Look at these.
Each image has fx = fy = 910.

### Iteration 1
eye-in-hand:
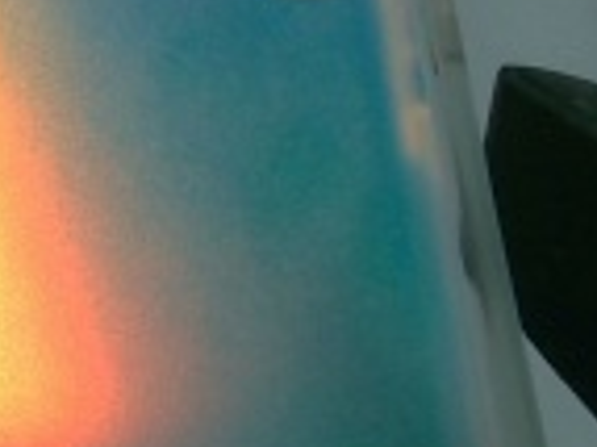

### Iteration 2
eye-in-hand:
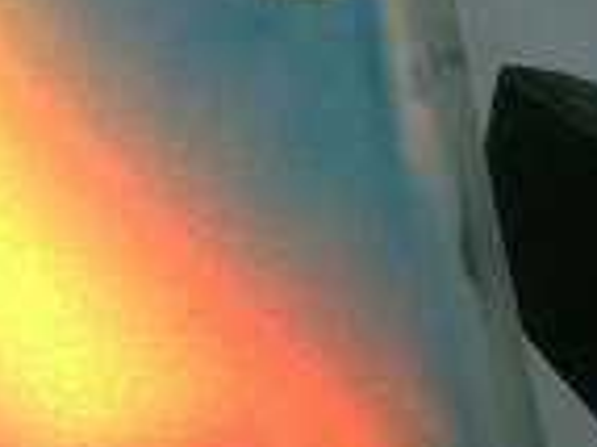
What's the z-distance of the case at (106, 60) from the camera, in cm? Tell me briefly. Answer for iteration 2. The camera is 9.0 cm from the case at (106, 60).
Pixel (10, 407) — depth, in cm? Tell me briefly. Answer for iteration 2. That's 7.7 cm.
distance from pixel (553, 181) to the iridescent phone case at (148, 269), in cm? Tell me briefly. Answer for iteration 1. Best guess: 3.9 cm.
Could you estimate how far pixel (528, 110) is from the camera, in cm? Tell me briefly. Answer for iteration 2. I'd say 9.8 cm.
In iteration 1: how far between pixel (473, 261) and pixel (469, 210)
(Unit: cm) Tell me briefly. approx 0.5 cm
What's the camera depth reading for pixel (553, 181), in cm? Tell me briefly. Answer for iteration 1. I'd say 9.4 cm.
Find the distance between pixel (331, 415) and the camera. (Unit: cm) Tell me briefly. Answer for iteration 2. It's 8.4 cm away.
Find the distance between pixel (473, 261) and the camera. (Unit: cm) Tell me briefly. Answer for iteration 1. 9.2 cm or so.
